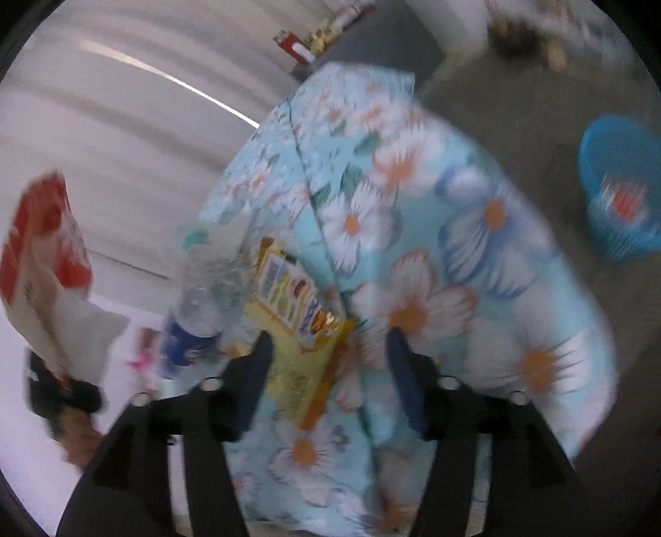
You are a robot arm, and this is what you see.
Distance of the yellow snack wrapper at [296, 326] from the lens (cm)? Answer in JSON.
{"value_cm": 16.1}
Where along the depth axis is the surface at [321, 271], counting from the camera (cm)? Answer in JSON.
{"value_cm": 17.1}
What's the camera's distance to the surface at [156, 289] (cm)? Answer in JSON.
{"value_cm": 122.7}
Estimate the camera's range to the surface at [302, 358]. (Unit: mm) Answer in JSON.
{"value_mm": 152}
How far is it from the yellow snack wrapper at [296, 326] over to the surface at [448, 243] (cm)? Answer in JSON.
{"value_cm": 10.4}
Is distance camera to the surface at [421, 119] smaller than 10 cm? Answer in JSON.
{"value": false}
